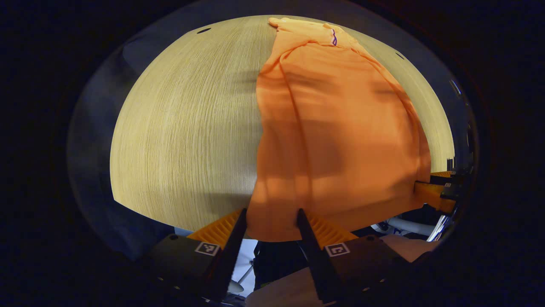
How far away from the viewer does the spot at (x=203, y=114) sit in inches? Number only.
Answer: 6.3
Distance between the spot at (x=203, y=114) and the spot at (x=182, y=152) please
Report lengths in inches. Number only.
Answer: 2.6
What's the depth of the spot at (x=361, y=203) in this frame in inches? Number only.
Answer: 5.5
Going by depth from the camera, is the spot at (x=274, y=205) the nearer one relative to the spot at (x=201, y=117)?
Answer: Yes
How far back from the lens is the spot at (x=210, y=139) in inches? Number only.
Answer: 6.2
Compute the depth of the spot at (x=182, y=152) in camera coordinates. Report lengths in inches. Number only.
Answer: 6.1
